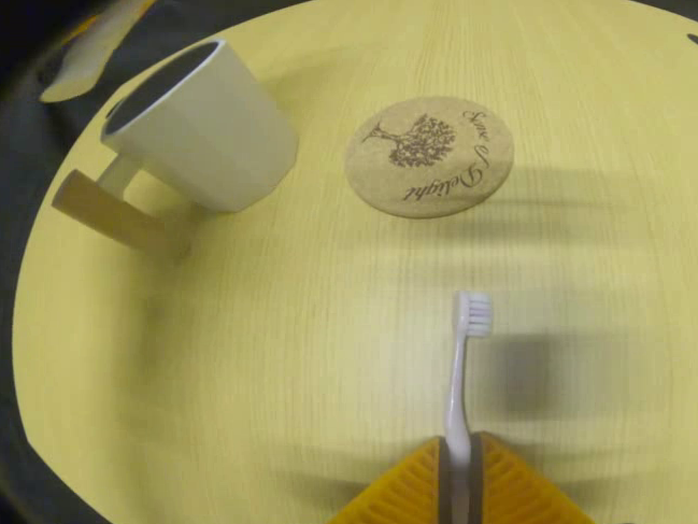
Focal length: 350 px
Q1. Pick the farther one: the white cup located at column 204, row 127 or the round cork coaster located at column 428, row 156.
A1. That's the round cork coaster.

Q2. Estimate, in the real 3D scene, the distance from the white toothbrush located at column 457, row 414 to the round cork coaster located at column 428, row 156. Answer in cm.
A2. Close to 13.5 centimetres.

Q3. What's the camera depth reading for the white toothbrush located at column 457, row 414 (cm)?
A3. Maybe 11.8 centimetres.

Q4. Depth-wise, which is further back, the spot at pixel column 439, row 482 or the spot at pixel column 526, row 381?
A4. I think the spot at pixel column 526, row 381.

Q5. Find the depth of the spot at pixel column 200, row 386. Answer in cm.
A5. Looks like 17.2 centimetres.

